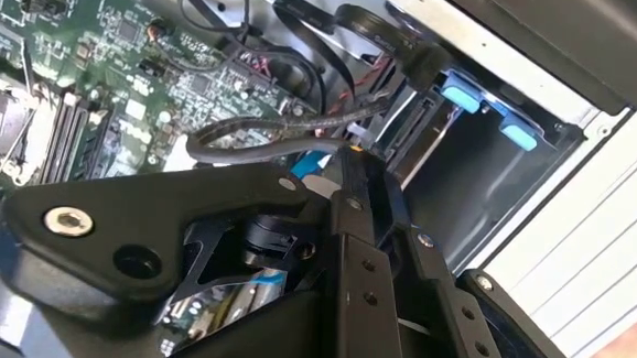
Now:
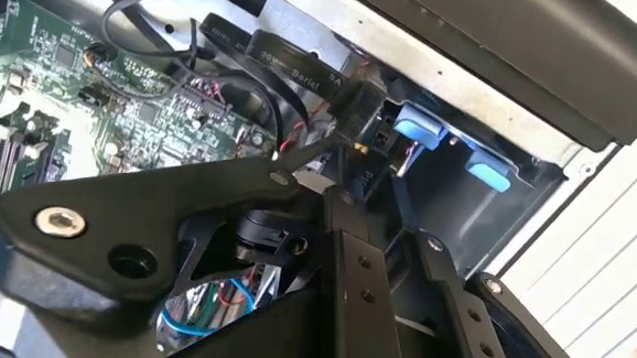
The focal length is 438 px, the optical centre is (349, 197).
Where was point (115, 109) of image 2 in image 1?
[169, 81]
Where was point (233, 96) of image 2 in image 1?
[277, 70]
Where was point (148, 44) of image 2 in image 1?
[204, 20]
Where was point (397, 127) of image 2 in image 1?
[444, 92]
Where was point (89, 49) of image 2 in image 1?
[152, 24]
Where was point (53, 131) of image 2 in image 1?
[113, 100]
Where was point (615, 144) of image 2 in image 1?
[629, 109]
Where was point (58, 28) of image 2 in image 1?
[123, 4]
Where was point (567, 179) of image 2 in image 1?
[586, 138]
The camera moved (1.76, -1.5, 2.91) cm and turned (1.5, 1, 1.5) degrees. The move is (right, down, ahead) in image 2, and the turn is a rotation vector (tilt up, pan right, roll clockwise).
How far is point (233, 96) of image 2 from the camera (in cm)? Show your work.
Same point in image 1: (277, 70)
Lens distortion: small
Without the rotation = (277, 70) rotated by (-1.5, -1, -1.5) degrees = (267, 84)
Parallax in x = 267 - 233 = 34 px
Pixels from centre = 267 - 349 = -82 px
Depth = (focal length * move right - pixels from centre * move ahead) / parallax = (438 * 1.76 - (-82) * 2.91) / 34 = (770.88 - (-238.62)) / 34 = 1009.5 / 34 = 29.7 cm
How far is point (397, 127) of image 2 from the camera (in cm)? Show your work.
Same point in image 1: (444, 92)
Lens distortion: small
Without the rotation = (444, 92) rotated by (-1.5, -1, -1.5) degrees = (433, 102)
Parallax in x = 433 - 397 = 36 px
Pixels from centre = 433 - 349 = 84 px
Depth = (focal length * move right - pixels from centre * move ahead) / parallax = (438 * 1.76 - 84 * 2.91) / 36 = (770.88 - 244.44) / 36 = 526.44 / 36 = 14.6 cm
